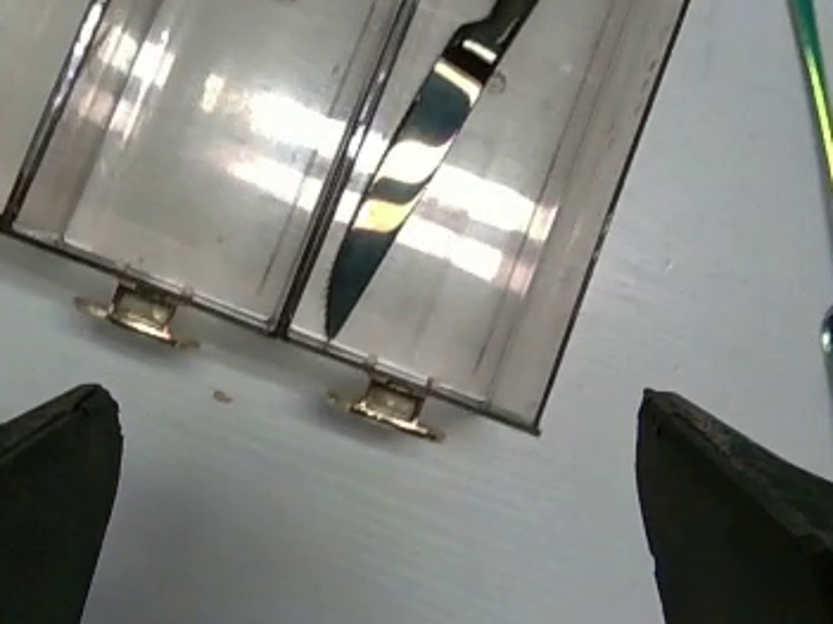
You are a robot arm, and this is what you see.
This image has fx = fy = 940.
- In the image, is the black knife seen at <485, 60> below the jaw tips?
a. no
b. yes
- a
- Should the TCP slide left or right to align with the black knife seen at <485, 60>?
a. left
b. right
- b
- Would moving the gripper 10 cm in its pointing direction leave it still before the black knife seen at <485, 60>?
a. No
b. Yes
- b
